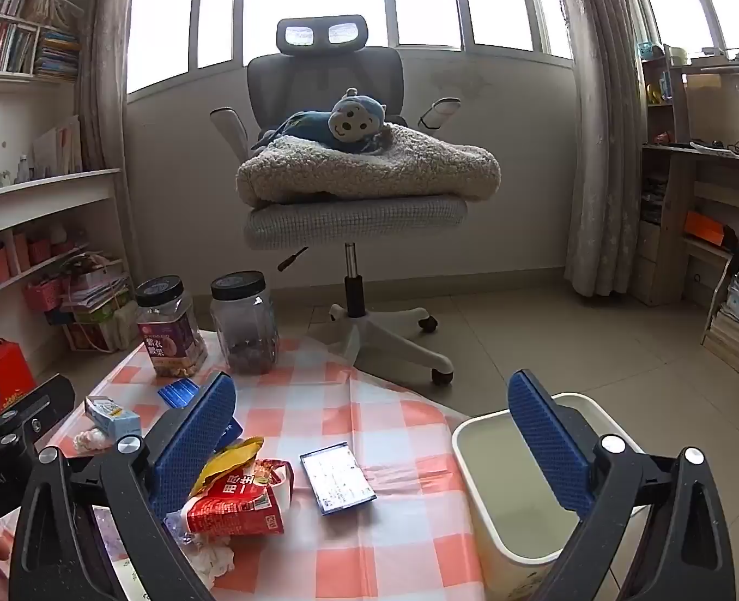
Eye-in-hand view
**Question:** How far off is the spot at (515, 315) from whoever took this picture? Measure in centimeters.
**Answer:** About 122.8 centimeters.

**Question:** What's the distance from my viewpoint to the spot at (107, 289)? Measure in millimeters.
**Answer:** About 1081 millimeters.

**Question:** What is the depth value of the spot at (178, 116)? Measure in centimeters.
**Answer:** About 111.6 centimeters.

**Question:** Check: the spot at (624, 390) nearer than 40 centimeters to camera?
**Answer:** No.

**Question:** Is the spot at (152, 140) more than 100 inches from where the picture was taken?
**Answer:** No.

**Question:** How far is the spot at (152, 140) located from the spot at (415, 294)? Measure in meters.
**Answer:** About 1.380 meters.

